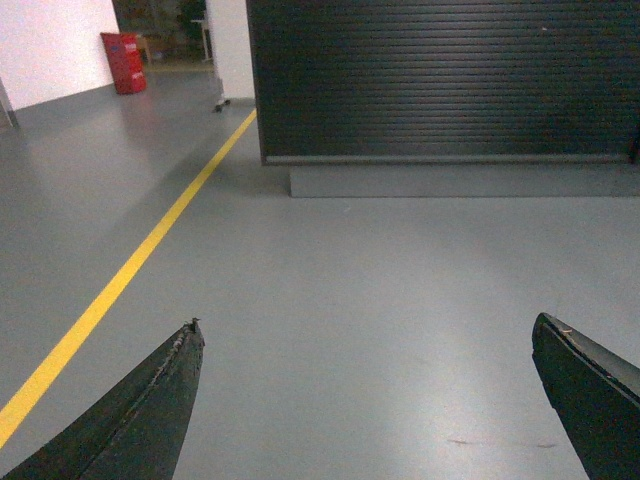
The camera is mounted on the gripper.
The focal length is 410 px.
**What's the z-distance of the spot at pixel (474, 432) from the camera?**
roughly 27.9 inches

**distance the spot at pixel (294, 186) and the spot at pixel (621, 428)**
roughly 62.8 inches

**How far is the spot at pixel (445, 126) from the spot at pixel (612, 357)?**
roughly 58.3 inches

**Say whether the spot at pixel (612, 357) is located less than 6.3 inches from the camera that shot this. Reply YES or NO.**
YES

